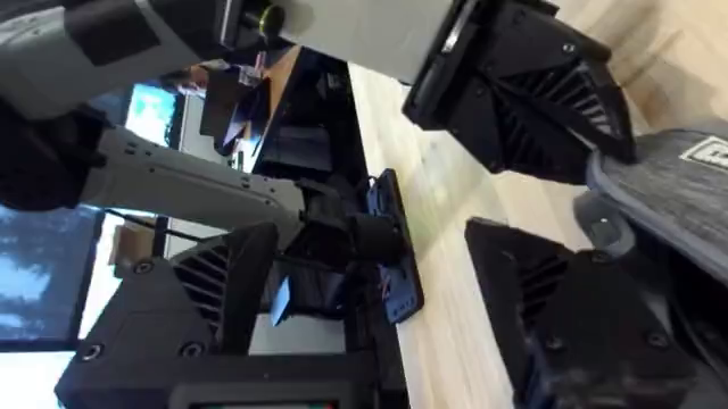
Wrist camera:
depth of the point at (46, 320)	207.9 cm.
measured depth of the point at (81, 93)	29.3 cm.
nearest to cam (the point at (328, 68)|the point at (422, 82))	The point at (422, 82).
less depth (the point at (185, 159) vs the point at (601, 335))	The point at (601, 335).
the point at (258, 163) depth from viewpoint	180.4 cm.
